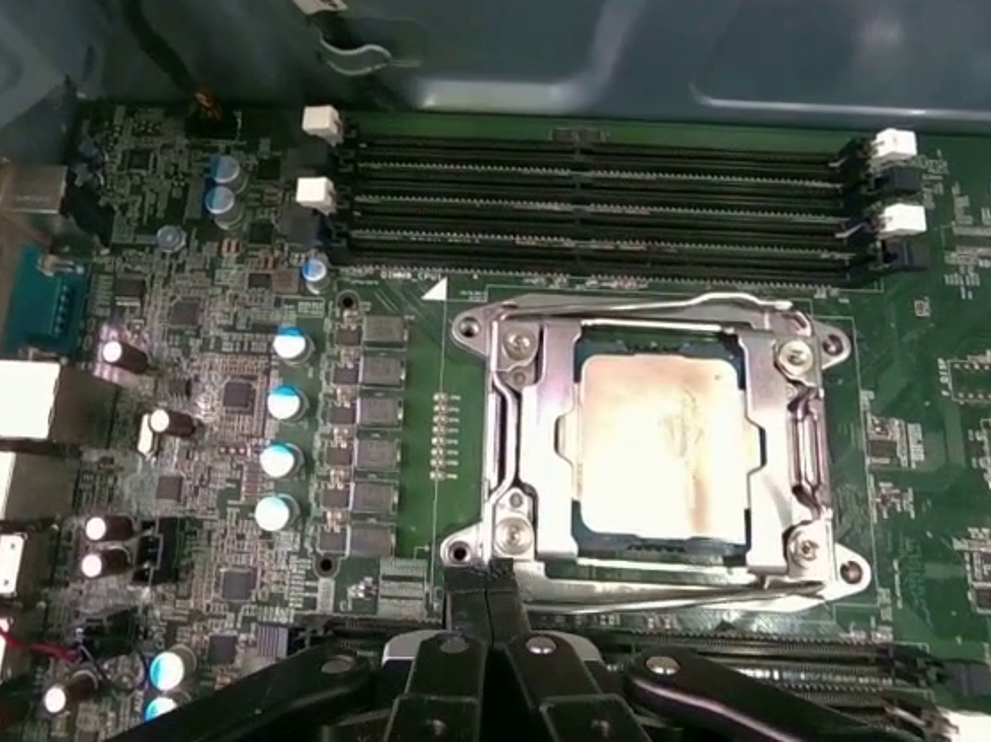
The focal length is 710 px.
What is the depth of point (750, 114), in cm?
19.3
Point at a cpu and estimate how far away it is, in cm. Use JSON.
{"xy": [665, 455], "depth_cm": 16.7}
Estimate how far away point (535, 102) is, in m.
0.197
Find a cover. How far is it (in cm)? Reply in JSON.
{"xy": [544, 441], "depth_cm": 17.0}
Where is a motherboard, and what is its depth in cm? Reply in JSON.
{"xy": [389, 405], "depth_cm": 17.3}
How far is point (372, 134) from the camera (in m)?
0.196
